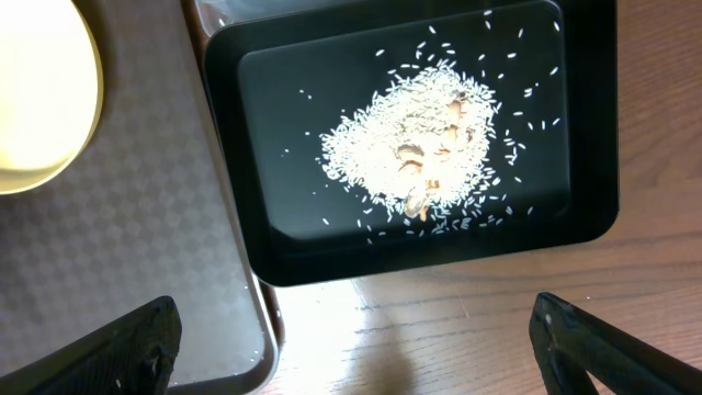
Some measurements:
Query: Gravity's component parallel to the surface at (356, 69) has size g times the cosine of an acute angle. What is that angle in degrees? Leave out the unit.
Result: 89
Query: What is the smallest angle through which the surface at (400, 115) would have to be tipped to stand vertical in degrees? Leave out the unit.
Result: 84
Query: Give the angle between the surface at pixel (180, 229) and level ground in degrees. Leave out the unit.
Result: 1
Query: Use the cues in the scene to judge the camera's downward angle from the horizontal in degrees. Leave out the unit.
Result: 77
